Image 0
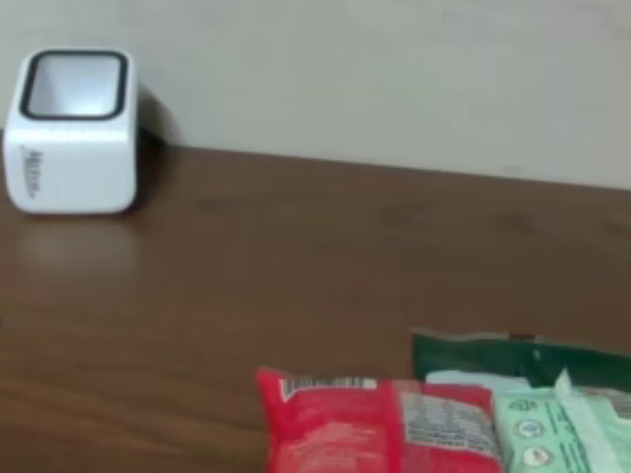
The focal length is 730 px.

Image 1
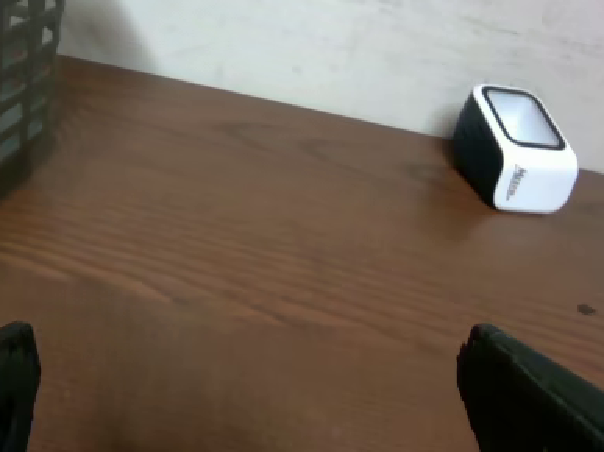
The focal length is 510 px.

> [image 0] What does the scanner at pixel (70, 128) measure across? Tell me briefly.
The scanner at pixel (70, 128): about 8.6 cm.
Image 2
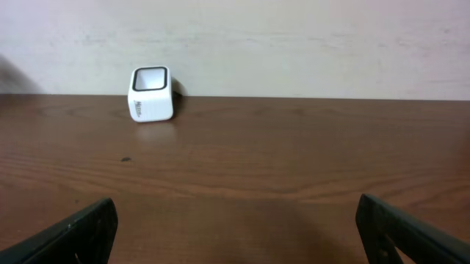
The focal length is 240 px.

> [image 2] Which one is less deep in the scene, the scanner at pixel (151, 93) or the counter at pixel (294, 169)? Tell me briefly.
The closer one is the counter.
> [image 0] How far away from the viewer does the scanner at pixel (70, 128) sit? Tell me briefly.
I'd say 48.2 cm.
